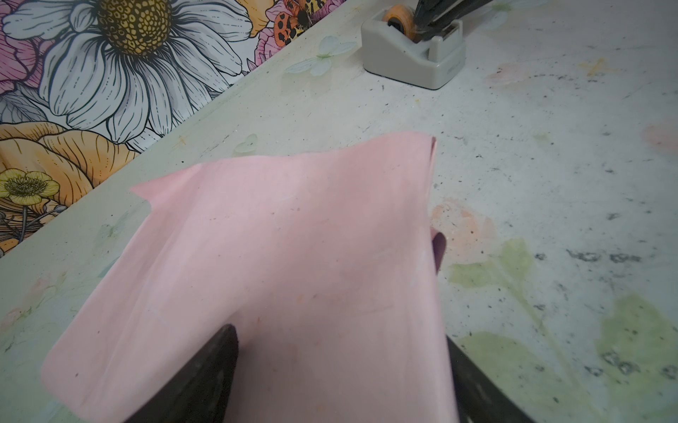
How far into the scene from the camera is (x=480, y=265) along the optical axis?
6.13 inches

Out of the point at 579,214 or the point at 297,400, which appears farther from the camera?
the point at 579,214

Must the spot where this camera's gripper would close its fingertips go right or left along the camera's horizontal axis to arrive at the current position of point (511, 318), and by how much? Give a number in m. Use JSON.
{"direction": "right", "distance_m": 0.105}

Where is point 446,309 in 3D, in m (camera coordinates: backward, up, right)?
(-0.148, -0.062, 0.073)

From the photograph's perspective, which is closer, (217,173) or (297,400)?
(297,400)

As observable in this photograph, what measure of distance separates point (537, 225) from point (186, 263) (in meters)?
0.218

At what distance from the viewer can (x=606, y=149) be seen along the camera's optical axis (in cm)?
17.2

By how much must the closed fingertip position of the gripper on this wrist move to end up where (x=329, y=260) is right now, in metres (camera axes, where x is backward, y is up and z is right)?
(-0.004, 0.029, 0.000)

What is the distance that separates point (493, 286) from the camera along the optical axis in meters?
0.148

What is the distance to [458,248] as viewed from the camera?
0.165 metres

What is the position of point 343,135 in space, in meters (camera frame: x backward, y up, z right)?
(-0.265, 0.071, 0.014)

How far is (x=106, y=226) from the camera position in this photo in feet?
1.008

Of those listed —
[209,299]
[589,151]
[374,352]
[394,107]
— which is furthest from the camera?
[394,107]

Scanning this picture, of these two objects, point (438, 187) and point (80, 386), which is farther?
point (438, 187)

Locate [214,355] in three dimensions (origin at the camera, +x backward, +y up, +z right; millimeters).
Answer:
(-75, -45, -37)

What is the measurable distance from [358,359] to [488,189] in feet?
0.538

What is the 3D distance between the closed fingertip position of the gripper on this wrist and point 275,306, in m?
0.025

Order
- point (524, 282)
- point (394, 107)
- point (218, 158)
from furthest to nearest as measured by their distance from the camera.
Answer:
point (218, 158), point (394, 107), point (524, 282)

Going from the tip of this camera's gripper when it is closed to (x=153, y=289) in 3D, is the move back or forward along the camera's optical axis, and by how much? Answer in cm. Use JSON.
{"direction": "forward", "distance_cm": 3.2}

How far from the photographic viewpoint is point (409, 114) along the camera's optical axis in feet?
0.824

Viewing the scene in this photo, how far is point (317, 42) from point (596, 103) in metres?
0.374

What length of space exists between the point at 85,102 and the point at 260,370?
1.539 ft

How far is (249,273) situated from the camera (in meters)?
0.112

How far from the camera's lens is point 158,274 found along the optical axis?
13.0 centimetres

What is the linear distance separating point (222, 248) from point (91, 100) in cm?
40.9

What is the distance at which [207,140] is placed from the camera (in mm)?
347

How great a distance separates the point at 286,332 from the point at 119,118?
46.8 cm
